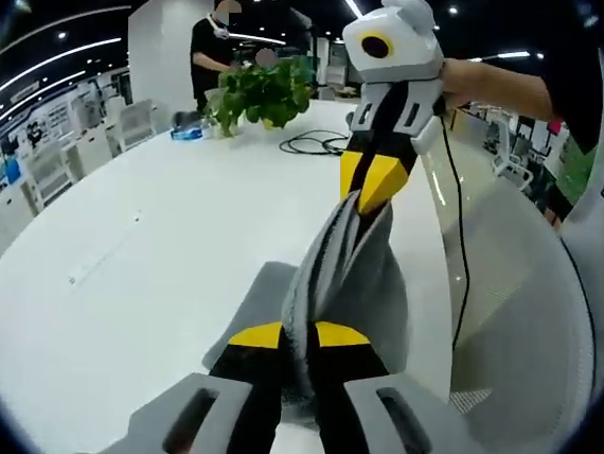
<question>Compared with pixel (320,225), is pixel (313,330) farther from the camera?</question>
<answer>no</answer>
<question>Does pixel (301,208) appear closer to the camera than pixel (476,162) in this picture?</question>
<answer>yes</answer>
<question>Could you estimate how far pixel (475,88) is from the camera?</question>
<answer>approx. 0.147 metres</answer>
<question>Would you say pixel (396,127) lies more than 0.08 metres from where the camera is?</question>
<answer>yes</answer>
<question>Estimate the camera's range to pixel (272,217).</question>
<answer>approx. 0.406 metres</answer>
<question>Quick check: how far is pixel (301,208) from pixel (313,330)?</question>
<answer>approx. 0.343 metres</answer>
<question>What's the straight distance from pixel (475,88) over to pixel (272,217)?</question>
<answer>approx. 0.371 metres</answer>
